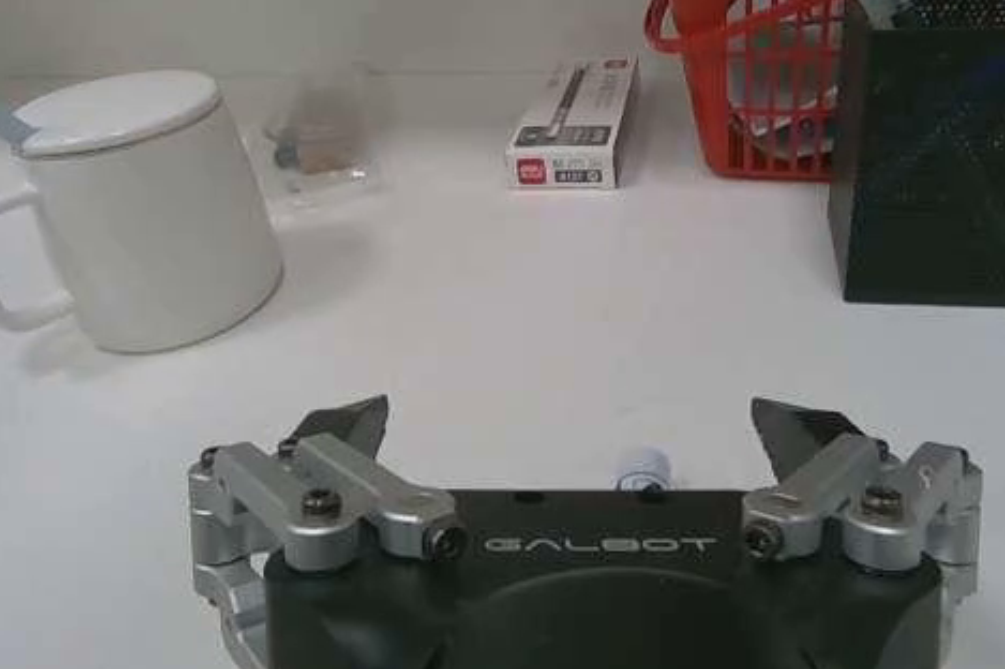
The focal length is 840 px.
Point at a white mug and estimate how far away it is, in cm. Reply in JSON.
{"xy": [142, 196], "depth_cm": 32.1}
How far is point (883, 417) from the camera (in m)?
0.274
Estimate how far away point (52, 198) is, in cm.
31.7
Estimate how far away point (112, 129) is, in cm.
31.1
